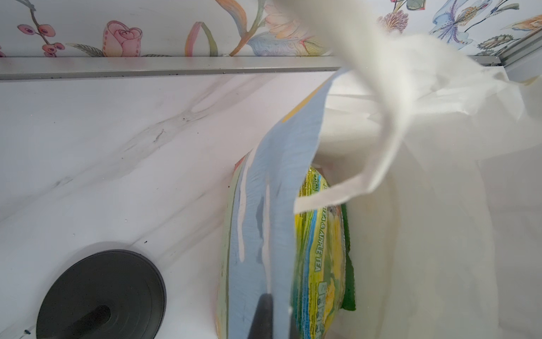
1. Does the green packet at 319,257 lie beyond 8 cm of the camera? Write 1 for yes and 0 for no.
1
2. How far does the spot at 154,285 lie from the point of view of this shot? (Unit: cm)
26.8
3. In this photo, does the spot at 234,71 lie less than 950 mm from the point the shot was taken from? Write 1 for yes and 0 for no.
1
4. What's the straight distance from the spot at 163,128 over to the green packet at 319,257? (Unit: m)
0.257
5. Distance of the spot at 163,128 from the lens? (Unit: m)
0.322
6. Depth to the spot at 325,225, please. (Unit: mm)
191
